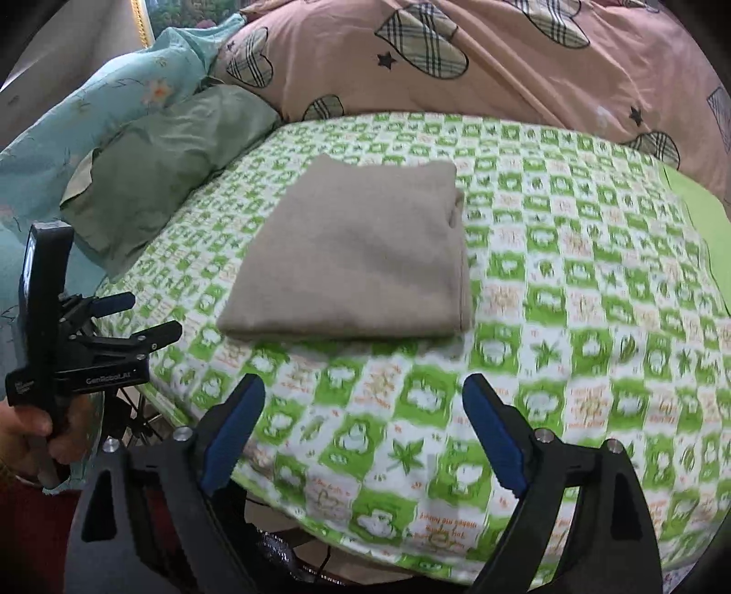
(1) Who's farther from the camera here, the spot at (581,326) or the spot at (492,118)? Use a full sentence.
Solution: In terms of distance to the camera, between the spot at (581,326) and the spot at (492,118) the larger belongs to the spot at (492,118).
(2) How far away does the cloth at (361,256) sit from the point where this was shot in millimeters? Tell me briefly.
Solution: The cloth at (361,256) sits 239 millimeters from the camera.
(3) How far does the camera sit from the spot at (475,464) in millimeters? Use a full sentence.
Solution: The distance from the camera to the spot at (475,464) is 141 millimeters.
